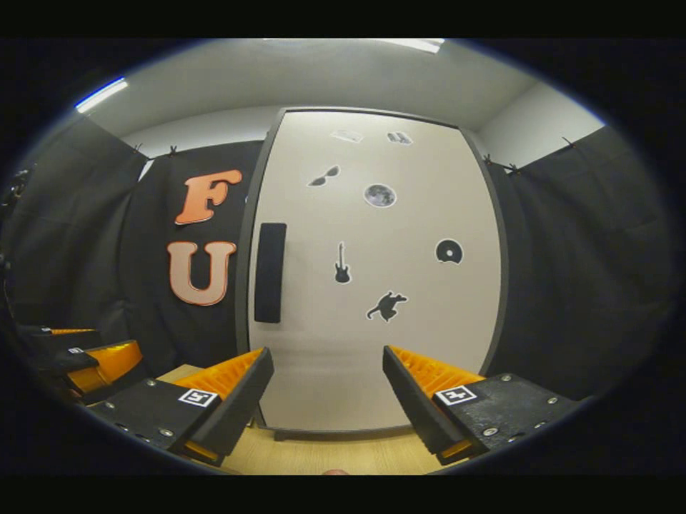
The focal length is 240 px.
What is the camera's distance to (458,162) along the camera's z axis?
358 mm

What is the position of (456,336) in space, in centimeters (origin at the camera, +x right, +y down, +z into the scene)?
(17.8, 13.7, 30.2)

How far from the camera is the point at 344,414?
29.2 centimetres

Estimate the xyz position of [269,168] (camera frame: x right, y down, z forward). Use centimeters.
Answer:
(-11.9, -16.6, 33.5)

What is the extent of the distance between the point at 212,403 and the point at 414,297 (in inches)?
11.46

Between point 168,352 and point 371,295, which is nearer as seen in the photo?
point 371,295

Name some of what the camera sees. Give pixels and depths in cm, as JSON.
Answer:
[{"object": "tall cabinet", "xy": [366, 299], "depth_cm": 30.6}, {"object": "dark vertical handle", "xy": [269, 272], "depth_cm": 29.2}]

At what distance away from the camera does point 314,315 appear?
11.81 inches

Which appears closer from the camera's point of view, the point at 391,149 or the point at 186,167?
the point at 391,149

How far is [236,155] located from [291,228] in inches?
36.68

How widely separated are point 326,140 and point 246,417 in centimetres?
42.7

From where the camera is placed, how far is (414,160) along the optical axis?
1.161ft

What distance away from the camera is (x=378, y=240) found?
0.321m

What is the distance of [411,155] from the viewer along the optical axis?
1.167 feet

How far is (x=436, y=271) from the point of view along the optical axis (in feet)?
1.038

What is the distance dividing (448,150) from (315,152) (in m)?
0.255

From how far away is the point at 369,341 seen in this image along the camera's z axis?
0.298m

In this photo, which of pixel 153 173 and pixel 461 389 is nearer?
pixel 461 389
